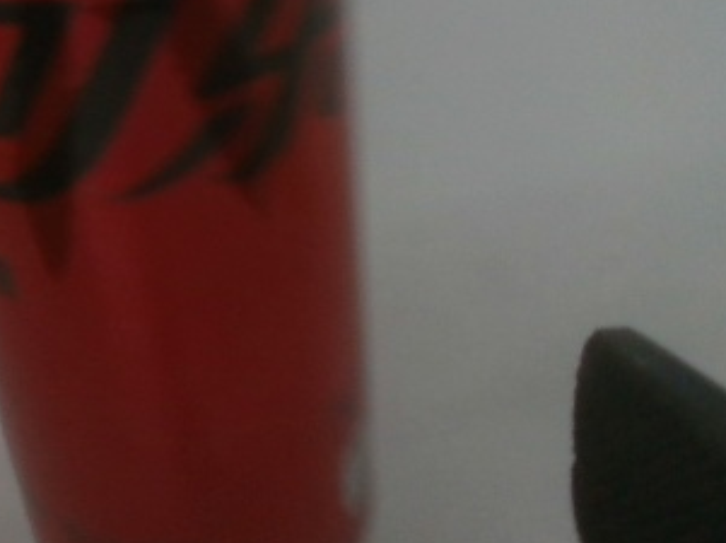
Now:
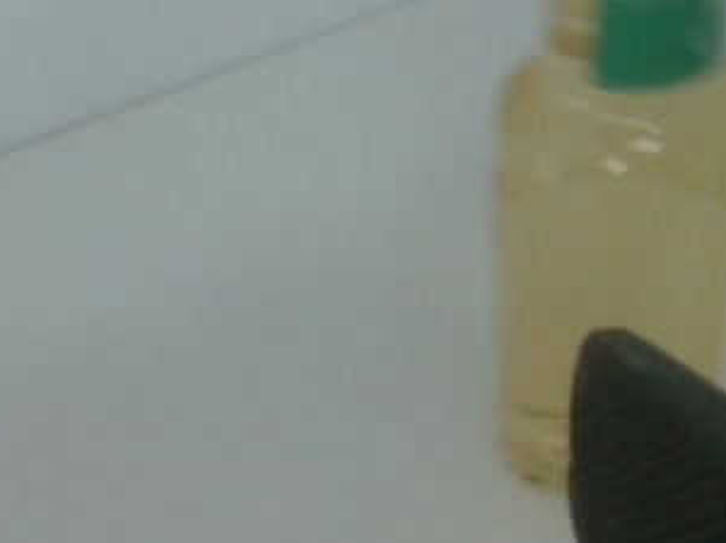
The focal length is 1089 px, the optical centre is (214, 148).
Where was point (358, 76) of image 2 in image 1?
out of view
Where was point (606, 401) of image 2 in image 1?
on the gripper
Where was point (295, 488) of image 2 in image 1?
out of view
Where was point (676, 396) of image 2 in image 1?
on the gripper
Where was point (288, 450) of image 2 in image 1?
out of view
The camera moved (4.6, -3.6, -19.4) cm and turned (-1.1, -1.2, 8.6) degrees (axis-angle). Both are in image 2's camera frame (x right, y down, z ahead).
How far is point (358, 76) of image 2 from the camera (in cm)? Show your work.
Same point in image 1: out of view, so can't triangulate
Depth ≈ 51.8 cm
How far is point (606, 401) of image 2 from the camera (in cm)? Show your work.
Same point in image 1: it moves with the camera, so can't triangulate
Depth ≈ 10.8 cm
